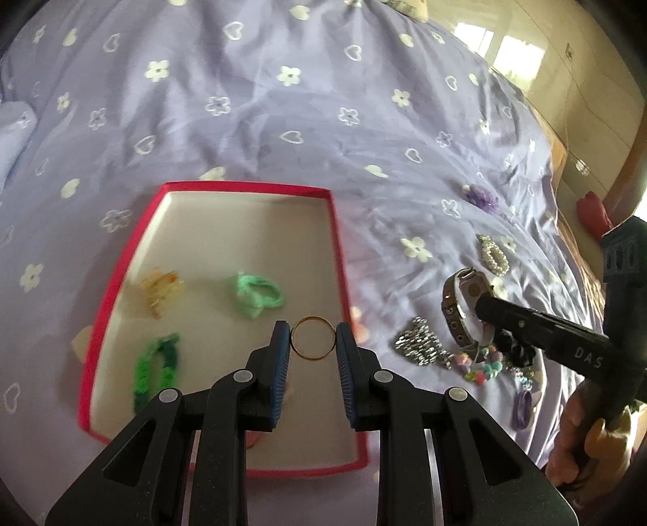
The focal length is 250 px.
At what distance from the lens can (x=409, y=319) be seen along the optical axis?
0.756 ft

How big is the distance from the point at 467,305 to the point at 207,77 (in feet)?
1.576

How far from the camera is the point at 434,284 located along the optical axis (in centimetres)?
26.3

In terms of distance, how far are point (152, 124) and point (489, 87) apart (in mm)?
812

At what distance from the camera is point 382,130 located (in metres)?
0.436

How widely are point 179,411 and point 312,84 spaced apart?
49.9cm

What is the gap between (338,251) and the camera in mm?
233

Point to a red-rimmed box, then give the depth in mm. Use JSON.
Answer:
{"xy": [338, 259], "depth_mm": 231}

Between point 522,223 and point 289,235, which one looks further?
point 522,223

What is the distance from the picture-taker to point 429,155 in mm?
449

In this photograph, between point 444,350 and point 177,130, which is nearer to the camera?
point 444,350

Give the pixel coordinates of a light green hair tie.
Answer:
(256, 294)

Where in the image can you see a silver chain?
[423, 344]

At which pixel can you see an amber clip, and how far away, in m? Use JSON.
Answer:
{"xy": [158, 291], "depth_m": 0.181}

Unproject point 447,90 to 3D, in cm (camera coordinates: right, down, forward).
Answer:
(30.6, -39.9, 40.0)

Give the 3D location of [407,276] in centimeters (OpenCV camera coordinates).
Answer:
(10.6, 1.1, 26.3)

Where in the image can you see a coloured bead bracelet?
(483, 366)

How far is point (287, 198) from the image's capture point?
295 mm

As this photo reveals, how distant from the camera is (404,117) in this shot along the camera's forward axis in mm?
445

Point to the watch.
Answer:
(461, 307)

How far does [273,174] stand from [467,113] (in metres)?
0.497

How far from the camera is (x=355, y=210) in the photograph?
313 millimetres
